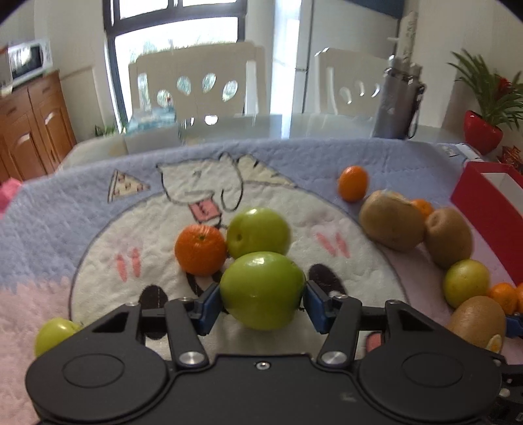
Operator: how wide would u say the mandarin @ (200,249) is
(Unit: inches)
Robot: 1.6
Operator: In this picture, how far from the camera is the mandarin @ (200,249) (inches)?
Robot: 6.9
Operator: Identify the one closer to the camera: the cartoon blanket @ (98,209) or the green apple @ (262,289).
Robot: green apple
